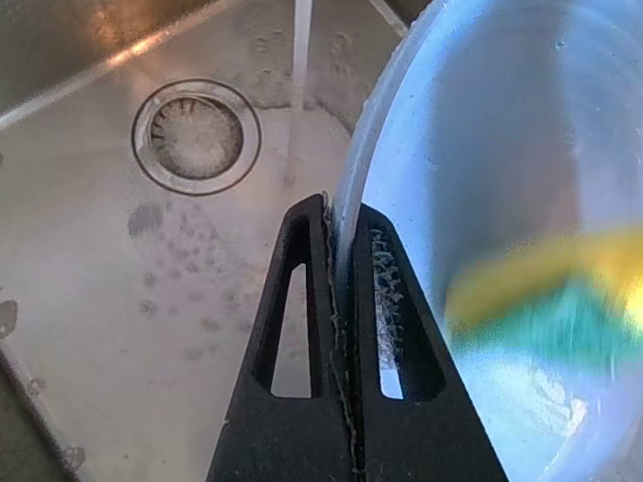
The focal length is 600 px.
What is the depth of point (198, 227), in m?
0.521
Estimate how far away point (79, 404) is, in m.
0.469
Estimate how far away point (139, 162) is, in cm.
53.4
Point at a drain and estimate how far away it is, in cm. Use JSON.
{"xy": [194, 134], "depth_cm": 54.6}
